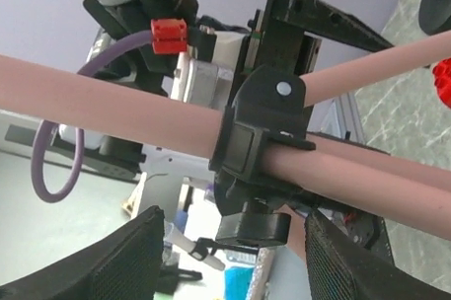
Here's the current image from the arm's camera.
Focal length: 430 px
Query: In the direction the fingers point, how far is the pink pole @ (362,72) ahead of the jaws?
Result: 6.2 centimeters.
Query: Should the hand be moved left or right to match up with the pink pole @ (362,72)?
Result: Right.
